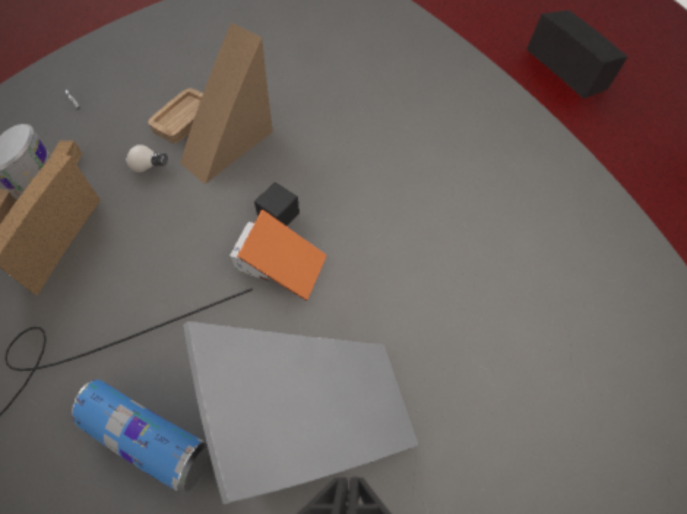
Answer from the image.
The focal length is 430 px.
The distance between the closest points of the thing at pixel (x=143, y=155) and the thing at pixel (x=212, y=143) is 0.7 in.
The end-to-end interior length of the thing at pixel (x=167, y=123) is 2.7 in.
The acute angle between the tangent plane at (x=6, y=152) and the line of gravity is 89 degrees.
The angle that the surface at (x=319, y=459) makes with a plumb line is 39 degrees.
